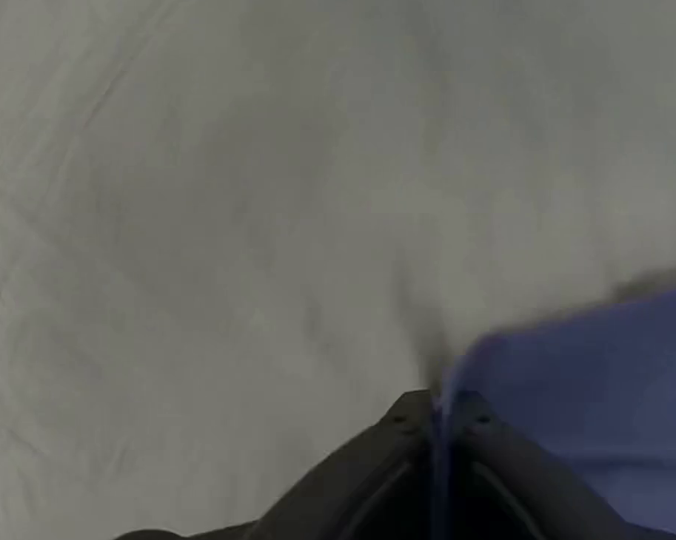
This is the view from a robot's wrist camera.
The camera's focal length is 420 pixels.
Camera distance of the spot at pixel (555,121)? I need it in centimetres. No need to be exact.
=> 14
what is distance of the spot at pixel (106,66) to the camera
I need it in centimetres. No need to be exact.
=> 18
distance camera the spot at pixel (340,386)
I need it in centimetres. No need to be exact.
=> 12
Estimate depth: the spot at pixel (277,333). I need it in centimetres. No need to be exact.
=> 13
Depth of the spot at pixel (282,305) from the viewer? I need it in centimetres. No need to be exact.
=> 13
